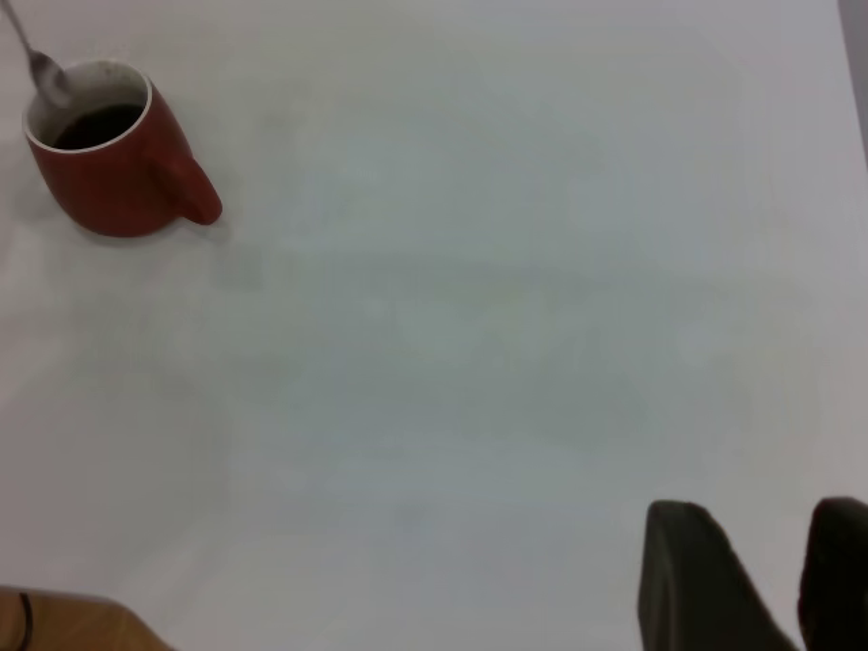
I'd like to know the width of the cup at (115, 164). 0.09 metres.
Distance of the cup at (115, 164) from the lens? 0.51 metres.
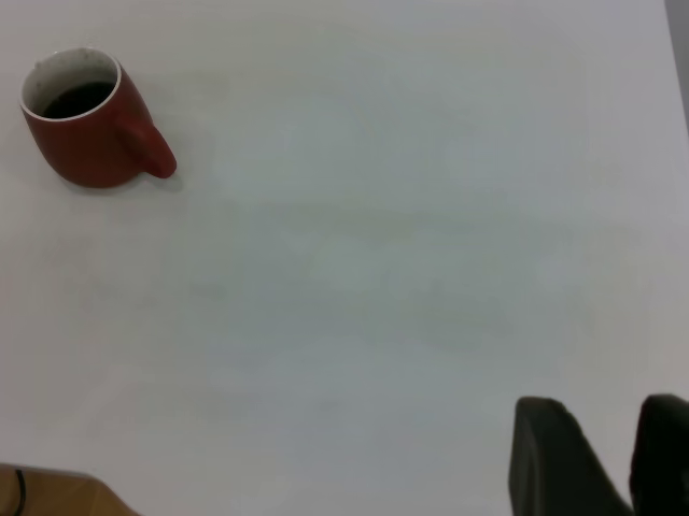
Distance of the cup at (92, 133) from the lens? 0.52 metres.
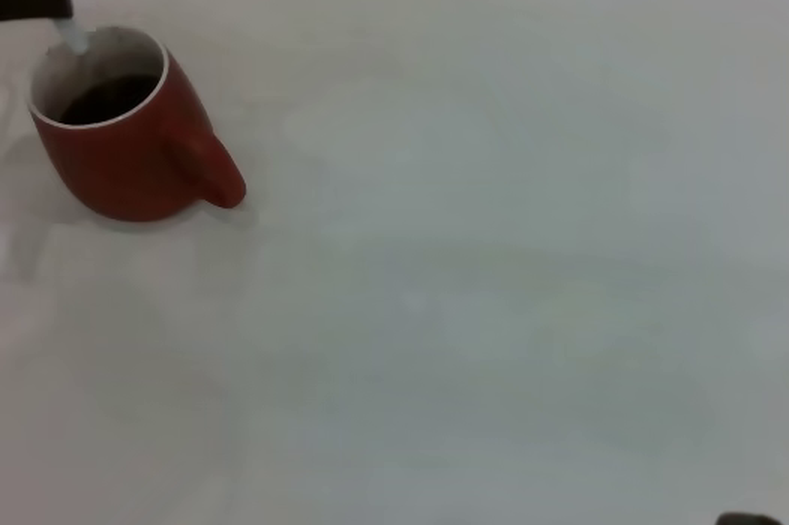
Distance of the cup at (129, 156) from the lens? 0.52 metres.
